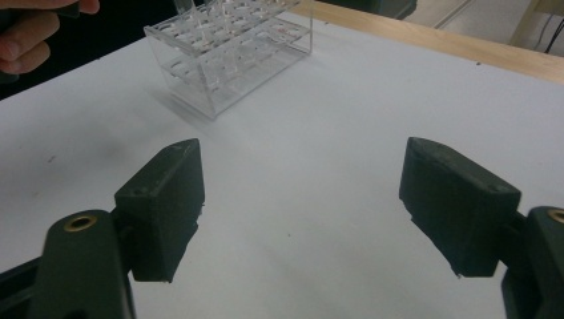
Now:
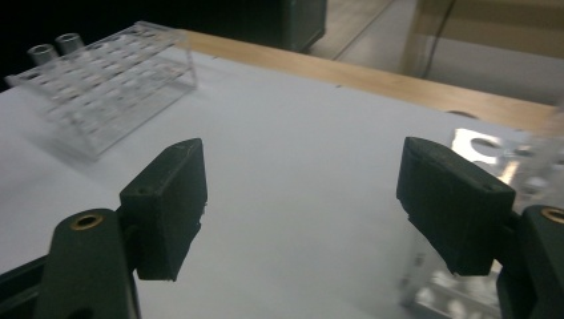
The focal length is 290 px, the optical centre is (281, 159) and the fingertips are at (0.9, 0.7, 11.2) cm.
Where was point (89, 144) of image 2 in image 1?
[208, 103]
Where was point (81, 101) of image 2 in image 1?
[205, 57]
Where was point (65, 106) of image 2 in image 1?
[189, 62]
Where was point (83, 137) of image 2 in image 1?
[203, 95]
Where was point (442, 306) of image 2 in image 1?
out of view
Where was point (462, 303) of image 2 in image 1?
out of view
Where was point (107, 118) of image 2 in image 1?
[227, 78]
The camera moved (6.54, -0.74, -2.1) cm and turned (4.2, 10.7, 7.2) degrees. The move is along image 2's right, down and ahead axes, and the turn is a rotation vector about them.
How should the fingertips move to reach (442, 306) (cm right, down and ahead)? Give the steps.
Same point in image 1: out of view, so can't triangulate
Estimated depth ≈ 16.7 cm
Right of the camera = (x - centre x) · depth / focal length = (442 - 281) · 16.7 / 290 = 9.3 cm
Down from the camera = (y - centre y) · depth / focal length = (306 - 159) · 16.7 / 290 = 8.5 cm
From the fingertips = (right, down, depth) - fingertips = (9.3, 8.5, 16.7) - (0.9, 0.7, 11.2) = (8.4, 7.8, 5.5) cm
Would the fingertips close on that exact spot? no
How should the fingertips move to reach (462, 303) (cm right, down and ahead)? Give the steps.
Same point in image 1: out of view, so can't triangulate
Estimated depth ≈ 15.6 cm
Right of the camera ≈ 9.8 cm
Down from the camera ≈ 7.9 cm
From the fingertips = (right, down, depth) - fingertips = (9.8, 7.9, 15.6) - (0.9, 0.7, 11.2) = (8.9, 7.2, 4.4) cm
Would the fingertips close on that exact spot? no
